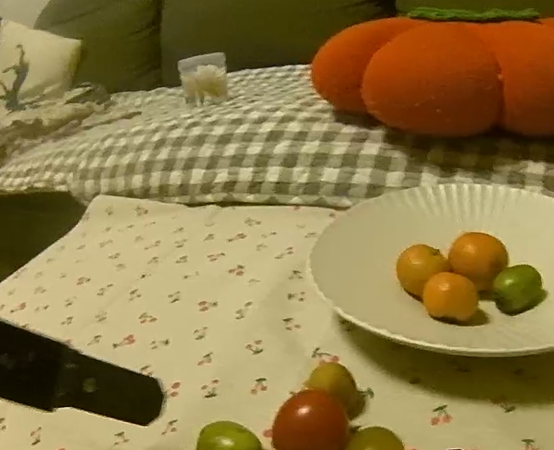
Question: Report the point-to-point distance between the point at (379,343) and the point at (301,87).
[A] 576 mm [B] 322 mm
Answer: A

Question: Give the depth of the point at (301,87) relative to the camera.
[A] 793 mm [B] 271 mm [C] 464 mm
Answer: A

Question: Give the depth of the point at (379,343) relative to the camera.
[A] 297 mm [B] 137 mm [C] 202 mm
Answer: A

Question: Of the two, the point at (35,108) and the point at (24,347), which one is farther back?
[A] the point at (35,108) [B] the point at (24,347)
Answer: A

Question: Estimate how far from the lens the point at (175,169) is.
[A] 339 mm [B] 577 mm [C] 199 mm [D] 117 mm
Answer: B

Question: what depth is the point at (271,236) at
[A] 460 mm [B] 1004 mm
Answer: A

